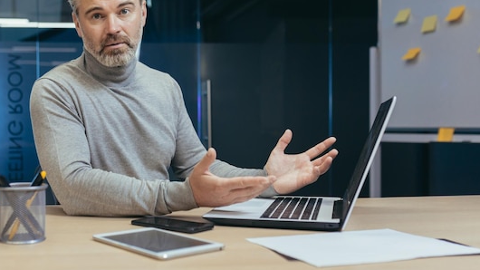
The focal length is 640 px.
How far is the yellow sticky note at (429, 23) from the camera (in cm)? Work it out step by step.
Endpoints: (429, 16), (429, 32)
Actual size: about 8.9 cm
Size in pixels = 32 - 16 = 16 px
Depth = focal length * actual size / size in pixels = 640 * 8.9 / 16 = 356.0 cm
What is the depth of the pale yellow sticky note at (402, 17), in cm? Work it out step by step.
Endpoints: (407, 8), (398, 24)
Actual size: about 10.4 cm
Size in pixels = sqrt((407 - 398)^2 + (24 - 8)^2) = 18 px
Depth = focal length * actual size / size in pixels = 640 * 10.4 / 18 = 369.8 cm
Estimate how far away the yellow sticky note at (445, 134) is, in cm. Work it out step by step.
Endpoints: (437, 134), (453, 134)
Actual size: about 8.5 cm
Size in pixels = 453 - 437 = 16 px
Depth = focal length * actual size / size in pixels = 640 * 8.5 / 16 = 340.0 cm
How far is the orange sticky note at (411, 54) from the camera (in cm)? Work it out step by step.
Endpoints: (417, 47), (406, 61)
Actual size: about 9.9 cm
Size in pixels = sqrt((417 - 406)^2 + (61 - 47)^2) = 18 px
Depth = focal length * actual size / size in pixels = 640 * 9.9 / 18 = 352.0 cm
